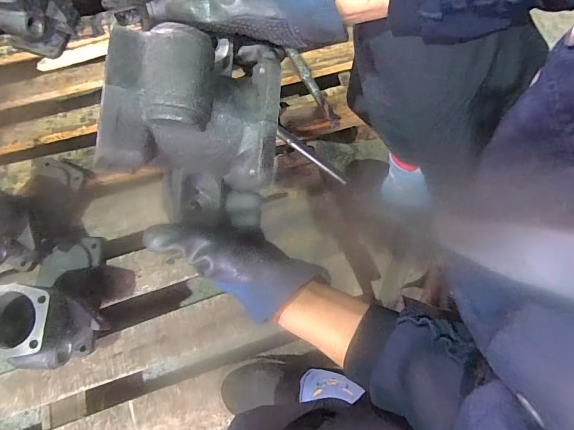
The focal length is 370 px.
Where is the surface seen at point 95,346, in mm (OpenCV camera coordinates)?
(-301, 208, 571)

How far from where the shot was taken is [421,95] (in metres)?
0.492

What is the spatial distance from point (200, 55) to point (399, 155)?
0.361 metres

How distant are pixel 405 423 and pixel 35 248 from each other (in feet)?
1.783

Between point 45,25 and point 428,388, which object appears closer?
point 428,388

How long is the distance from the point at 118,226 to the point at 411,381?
53.2 cm

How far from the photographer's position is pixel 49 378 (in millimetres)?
557

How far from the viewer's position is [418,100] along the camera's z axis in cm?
49.8

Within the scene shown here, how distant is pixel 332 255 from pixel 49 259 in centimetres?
46.6

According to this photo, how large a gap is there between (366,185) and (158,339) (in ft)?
1.403

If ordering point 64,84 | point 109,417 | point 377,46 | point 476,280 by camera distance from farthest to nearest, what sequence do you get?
point 64,84 > point 109,417 > point 377,46 > point 476,280

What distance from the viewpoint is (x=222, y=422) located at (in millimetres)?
556

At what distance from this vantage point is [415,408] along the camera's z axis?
26.9 centimetres

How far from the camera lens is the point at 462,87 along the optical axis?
47.3 cm

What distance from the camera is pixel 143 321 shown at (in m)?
0.584

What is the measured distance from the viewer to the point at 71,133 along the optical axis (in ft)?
2.204

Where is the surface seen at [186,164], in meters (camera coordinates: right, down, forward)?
(-0.084, -0.042, 0.306)

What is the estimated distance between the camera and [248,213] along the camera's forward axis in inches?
13.12

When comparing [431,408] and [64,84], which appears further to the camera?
[64,84]

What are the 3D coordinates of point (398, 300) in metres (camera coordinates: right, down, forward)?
(0.207, 0.160, 0.714)

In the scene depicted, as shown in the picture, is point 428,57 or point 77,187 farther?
point 77,187

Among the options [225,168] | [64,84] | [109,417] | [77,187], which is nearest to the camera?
[225,168]

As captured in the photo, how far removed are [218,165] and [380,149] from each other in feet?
1.380
